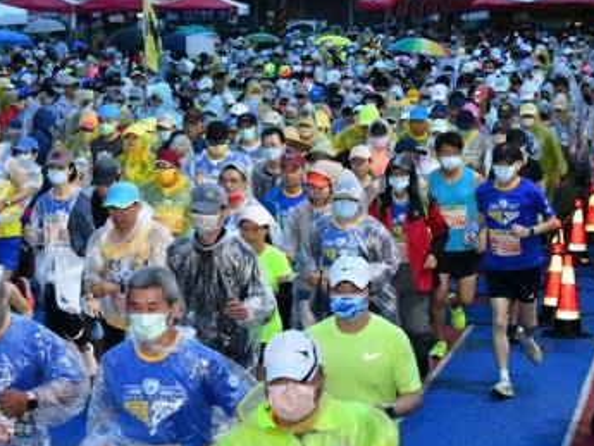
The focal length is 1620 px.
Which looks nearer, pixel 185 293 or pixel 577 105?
pixel 185 293

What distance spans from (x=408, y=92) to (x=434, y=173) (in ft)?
39.5

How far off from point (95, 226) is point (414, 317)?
2.95m

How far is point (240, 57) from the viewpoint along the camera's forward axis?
42255 mm

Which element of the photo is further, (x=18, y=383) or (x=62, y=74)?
(x=62, y=74)

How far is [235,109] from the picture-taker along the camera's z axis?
20.2 metres

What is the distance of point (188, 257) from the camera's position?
9.62 meters

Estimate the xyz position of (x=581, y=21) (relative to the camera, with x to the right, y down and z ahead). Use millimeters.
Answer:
(13425, -9516, 76487)

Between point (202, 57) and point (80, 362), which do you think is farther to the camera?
point (202, 57)

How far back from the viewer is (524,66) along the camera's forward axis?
121ft

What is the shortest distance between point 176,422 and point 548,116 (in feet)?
51.0

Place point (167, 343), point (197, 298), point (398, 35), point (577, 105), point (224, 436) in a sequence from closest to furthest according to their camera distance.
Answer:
1. point (224, 436)
2. point (167, 343)
3. point (197, 298)
4. point (577, 105)
5. point (398, 35)

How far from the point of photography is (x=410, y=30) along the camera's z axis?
63.7 metres

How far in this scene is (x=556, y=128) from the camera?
850 inches

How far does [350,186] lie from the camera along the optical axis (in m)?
10.6

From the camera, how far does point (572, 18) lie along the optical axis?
77.1m

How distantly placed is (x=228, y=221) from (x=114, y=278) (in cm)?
194

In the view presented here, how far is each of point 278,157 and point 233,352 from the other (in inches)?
247

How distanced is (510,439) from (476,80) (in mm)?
18514

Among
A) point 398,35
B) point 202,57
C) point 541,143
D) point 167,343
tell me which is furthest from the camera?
point 398,35

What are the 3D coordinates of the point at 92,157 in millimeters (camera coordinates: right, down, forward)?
(-2283, -728, 18062)

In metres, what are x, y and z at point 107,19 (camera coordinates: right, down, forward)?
(-7.30, -7.83, 62.62)

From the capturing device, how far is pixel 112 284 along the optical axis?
990 centimetres
